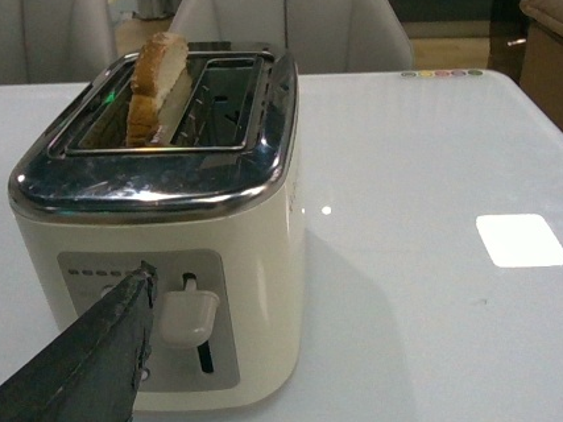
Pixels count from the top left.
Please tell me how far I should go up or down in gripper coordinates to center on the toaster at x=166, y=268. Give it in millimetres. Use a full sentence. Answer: For the arm to point straight at the toaster at x=166, y=268, its up/down shift in the gripper's frame is 111 mm down.
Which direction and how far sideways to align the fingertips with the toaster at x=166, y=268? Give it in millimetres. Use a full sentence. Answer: The left/right gap between the gripper fingers and the toaster at x=166, y=268 measures 78 mm left.
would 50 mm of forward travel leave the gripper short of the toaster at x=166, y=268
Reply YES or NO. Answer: YES
